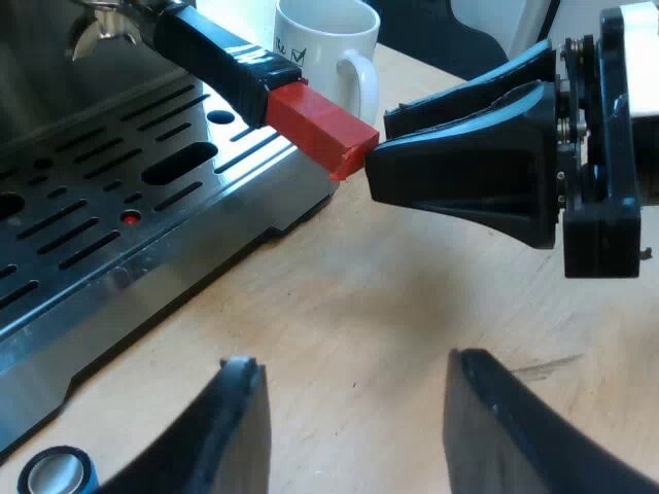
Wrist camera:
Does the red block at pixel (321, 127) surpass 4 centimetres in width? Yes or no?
no
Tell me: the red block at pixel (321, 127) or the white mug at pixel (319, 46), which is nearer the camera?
red block
